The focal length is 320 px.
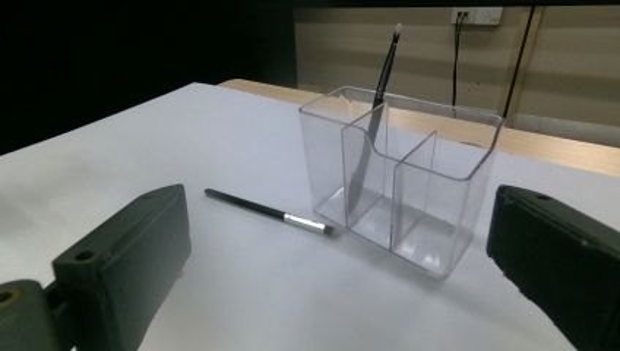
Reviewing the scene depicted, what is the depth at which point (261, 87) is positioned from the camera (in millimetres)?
665

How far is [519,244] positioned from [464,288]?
15.6 cm

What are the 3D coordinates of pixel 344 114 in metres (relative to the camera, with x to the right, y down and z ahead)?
(0.030, -0.052, 0.273)

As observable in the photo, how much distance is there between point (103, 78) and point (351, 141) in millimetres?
855

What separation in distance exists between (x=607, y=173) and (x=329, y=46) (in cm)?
147.9

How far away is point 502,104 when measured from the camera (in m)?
1.33

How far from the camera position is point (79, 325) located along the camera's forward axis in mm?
58

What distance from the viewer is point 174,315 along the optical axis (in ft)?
0.72

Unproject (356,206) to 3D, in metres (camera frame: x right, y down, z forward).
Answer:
(0.036, 0.025, 0.245)

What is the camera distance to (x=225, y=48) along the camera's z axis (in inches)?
43.20

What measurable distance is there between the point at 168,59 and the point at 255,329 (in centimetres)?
94.2

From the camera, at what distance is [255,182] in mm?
343

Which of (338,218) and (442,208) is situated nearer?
(442,208)

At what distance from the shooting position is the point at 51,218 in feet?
1.07

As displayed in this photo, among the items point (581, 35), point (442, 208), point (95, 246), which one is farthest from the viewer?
point (581, 35)

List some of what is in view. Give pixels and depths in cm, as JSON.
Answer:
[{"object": "organiser", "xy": [398, 176], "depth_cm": 20.0}, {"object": "standing brush", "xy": [373, 123], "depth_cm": 24.2}, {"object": "loose brush", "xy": [266, 212], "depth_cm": 29.3}]

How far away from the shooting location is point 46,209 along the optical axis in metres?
0.34

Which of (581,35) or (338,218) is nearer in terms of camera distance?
(338,218)
